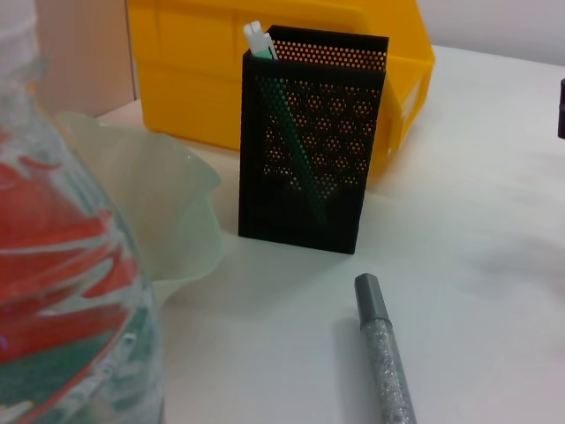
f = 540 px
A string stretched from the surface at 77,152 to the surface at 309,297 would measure 6.4 inches.
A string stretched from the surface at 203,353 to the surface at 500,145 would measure 13.3 inches.
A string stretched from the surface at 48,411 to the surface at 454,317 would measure 9.0 inches.
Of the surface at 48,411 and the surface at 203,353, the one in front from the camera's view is the surface at 48,411.
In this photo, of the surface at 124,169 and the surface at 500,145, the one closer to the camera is the surface at 124,169.
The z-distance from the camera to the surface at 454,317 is 10.9 inches.
